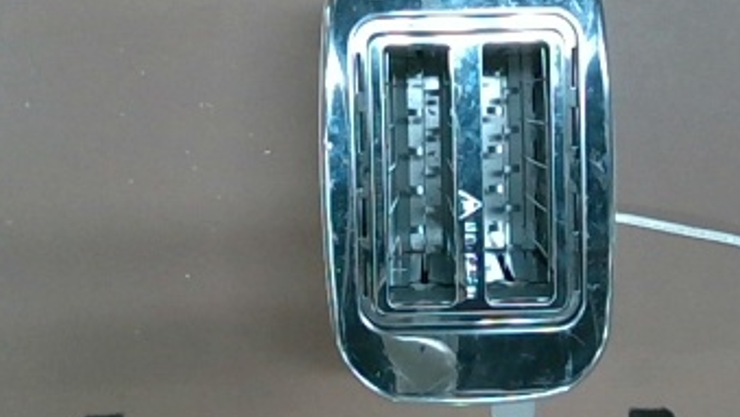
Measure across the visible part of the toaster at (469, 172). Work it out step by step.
Actual size ≈ 15.3 cm
Endpoints: (321, 172), (612, 172)
Size in pixels = 612 − 321 = 291 px
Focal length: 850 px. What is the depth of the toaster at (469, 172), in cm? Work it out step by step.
Distance = focal length × actual size / size in pixels = 850 × 15.3 / 291 = 44.7 cm
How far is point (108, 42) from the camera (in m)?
0.624
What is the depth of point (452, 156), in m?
0.465
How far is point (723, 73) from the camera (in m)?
0.625
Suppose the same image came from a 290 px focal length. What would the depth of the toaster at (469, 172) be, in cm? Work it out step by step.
Distance = focal length × actual size / size in pixels = 290 × 15.3 / 291 = 15.2 cm
